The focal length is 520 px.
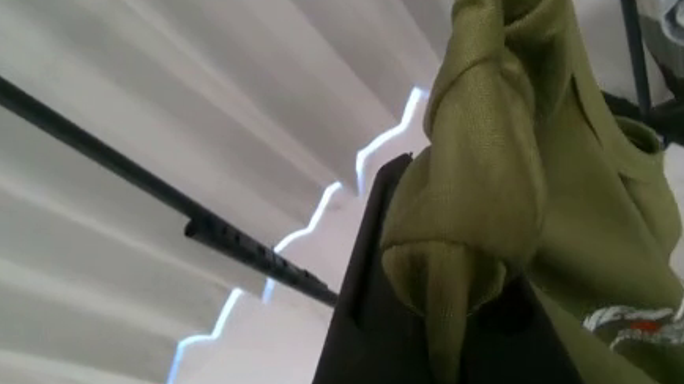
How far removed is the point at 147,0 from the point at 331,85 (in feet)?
1.64

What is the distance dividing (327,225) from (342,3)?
0.62 meters

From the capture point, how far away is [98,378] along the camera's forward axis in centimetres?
142.3

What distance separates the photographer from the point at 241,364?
1437 millimetres

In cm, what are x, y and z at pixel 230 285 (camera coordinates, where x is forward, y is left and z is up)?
(143.5, 30.2, -25.9)

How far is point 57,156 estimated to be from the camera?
1086mm

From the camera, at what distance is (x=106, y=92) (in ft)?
3.51

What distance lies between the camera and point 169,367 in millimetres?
1551

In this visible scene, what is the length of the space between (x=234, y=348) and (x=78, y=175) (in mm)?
649

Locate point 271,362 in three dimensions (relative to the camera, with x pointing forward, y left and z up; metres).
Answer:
(1.387, 0.184, -0.458)

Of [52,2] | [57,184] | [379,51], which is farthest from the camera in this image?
[379,51]

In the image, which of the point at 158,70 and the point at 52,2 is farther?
the point at 158,70

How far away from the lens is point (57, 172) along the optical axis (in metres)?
1.09

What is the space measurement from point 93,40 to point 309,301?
2.690ft

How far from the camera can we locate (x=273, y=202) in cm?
143.7

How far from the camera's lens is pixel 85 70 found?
1.03 metres

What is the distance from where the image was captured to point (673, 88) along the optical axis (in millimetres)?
1024

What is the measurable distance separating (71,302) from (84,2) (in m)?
0.73

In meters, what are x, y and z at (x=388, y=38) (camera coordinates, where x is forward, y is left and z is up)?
(1.354, -0.126, 0.408)

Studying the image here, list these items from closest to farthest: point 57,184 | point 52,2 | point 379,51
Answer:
point 52,2
point 57,184
point 379,51

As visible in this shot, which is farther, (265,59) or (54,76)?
(265,59)

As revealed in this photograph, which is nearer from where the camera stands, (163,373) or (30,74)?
(30,74)

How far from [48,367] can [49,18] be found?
863mm
